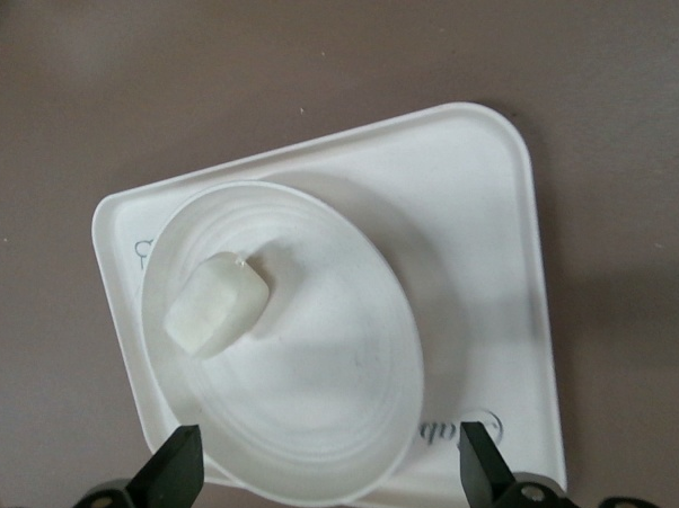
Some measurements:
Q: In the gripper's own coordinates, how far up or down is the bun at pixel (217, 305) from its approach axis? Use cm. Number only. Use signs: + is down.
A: -3.1
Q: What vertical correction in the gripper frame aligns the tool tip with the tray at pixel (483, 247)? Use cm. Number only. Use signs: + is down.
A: -6.6
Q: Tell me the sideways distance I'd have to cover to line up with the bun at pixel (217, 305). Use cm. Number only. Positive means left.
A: +6.9
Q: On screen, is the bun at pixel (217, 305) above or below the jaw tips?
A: above
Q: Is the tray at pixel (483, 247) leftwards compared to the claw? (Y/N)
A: N
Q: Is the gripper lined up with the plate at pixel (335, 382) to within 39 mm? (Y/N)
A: Y
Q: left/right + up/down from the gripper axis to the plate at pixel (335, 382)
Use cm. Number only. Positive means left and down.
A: (+0.3, +2.0)
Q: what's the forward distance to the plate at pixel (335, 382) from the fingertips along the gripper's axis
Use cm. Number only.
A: 10.3
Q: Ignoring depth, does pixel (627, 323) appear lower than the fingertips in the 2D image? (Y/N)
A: N
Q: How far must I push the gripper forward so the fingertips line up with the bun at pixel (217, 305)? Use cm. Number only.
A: 8.6
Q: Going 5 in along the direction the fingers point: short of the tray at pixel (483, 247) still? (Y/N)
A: N
